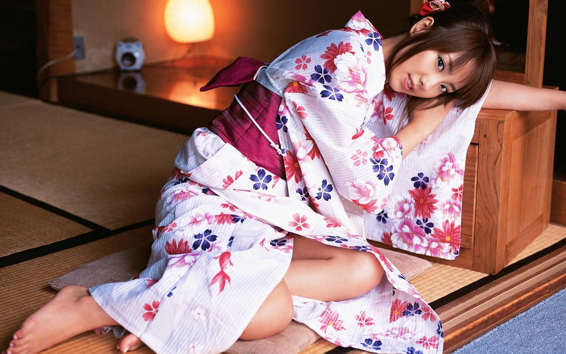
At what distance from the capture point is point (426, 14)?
1.60 m

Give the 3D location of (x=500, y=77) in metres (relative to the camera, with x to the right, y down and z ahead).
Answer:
(0.66, -0.30, 1.89)

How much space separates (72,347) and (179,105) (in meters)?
2.12

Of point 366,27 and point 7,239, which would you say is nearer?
point 366,27

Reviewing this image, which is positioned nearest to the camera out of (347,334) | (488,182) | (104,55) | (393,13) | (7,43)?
(347,334)

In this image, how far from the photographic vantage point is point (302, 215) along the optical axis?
1.48 metres

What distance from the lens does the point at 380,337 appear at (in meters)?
1.36

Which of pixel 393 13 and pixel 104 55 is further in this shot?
pixel 104 55

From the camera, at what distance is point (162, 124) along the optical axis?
341 centimetres

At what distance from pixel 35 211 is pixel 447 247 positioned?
1339 mm

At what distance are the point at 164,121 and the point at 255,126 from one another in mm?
1987

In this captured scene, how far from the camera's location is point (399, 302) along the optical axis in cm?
144

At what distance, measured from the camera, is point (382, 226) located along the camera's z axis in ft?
5.87

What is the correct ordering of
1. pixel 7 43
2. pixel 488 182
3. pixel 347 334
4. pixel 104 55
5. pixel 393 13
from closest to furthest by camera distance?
pixel 347 334
pixel 488 182
pixel 393 13
pixel 104 55
pixel 7 43

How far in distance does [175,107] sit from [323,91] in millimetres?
1981

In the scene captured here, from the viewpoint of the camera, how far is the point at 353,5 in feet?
11.7

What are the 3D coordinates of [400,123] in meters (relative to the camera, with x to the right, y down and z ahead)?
(0.32, -0.15, 1.69)

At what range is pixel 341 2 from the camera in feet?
11.9

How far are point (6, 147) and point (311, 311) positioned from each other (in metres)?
2.00

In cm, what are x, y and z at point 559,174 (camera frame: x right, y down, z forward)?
(94, -1, 212)

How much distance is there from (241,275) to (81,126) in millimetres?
2264

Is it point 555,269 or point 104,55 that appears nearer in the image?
point 555,269

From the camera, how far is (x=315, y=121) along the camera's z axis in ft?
4.86
